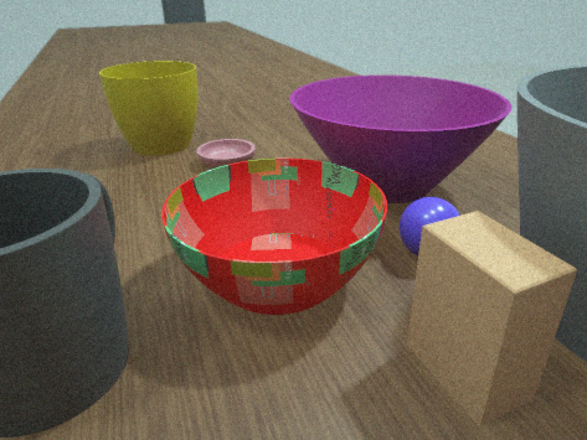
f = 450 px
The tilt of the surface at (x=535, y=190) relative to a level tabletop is 78°.
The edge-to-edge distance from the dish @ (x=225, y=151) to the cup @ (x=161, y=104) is 1 inch.
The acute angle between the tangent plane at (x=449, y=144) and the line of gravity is 30°.
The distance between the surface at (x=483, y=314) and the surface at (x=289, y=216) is 7 inches.
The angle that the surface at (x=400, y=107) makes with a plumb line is 33°.
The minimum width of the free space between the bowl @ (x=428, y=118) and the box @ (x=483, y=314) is 4 inches.
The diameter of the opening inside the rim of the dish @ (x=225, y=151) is 2 inches.
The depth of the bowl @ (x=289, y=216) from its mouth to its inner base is 2 inches.
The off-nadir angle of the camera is 60°.
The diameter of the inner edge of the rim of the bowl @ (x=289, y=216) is 5 inches.
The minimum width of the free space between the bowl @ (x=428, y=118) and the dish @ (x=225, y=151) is 3 inches.
